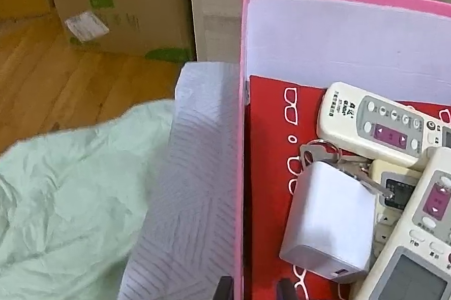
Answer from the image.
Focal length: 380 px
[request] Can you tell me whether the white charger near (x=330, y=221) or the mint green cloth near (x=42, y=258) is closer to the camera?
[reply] the white charger
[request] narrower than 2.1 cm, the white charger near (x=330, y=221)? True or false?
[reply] false
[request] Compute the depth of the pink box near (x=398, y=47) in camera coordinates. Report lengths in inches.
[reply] 10.4 in
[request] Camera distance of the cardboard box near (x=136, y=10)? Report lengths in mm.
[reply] 702 mm
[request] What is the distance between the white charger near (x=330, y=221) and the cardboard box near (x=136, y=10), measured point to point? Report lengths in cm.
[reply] 70.7 cm
